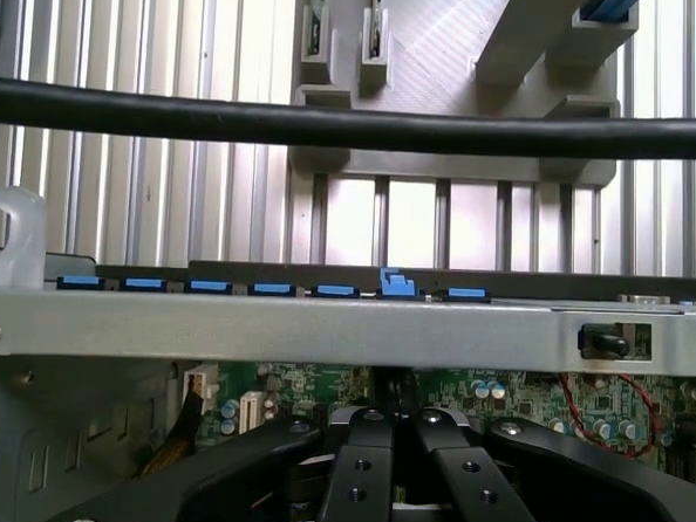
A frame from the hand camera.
Q: Can you tell how far the spot at pixel (620,169) is from the camera?
A: Approx. 29 centimeters
Q: Which has the lower depth value, the spot at pixel (195,485) or the spot at pixel (641,167)?
A: The spot at pixel (195,485)
Q: What is the depth value of the spot at pixel (59,323)?
A: Approx. 12 centimeters
Q: Relative to the camera, is the spot at pixel (605,245) nearer than the spot at pixel (5,258)?
A: Nope
Q: Find the distance between the spot at pixel (455,241) and the camera.
A: Approx. 29 centimeters
Q: Report the point-to-point distance between the spot at pixel (5,258) and the spot at pixel (620,169).
A: Approx. 33 centimeters
Q: Say how far the spot at pixel (195,485) is from the spot at pixel (605,245).
A: Approx. 29 centimeters
